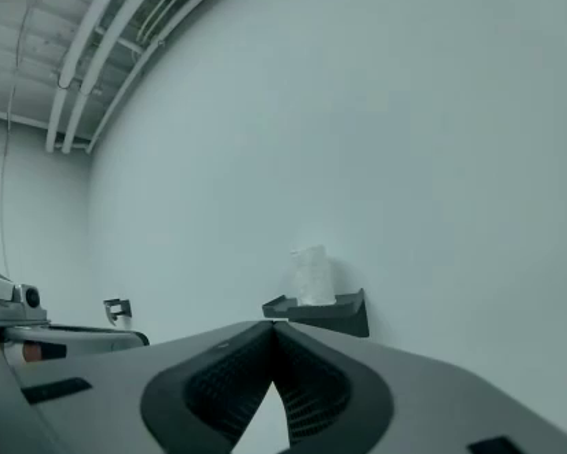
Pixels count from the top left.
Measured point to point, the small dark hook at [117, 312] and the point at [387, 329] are 137 centimeters apart.
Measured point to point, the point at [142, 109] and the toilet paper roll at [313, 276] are 142 centimeters apart.
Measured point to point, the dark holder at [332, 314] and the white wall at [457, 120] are 43 centimeters apart.
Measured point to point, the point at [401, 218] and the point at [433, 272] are 11 centimeters apart.
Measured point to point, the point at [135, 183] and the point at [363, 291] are 118 centimeters apart.
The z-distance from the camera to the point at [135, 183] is 96 centimeters.
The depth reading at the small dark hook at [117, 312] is 98 centimeters.
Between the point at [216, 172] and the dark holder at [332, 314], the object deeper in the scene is the point at [216, 172].
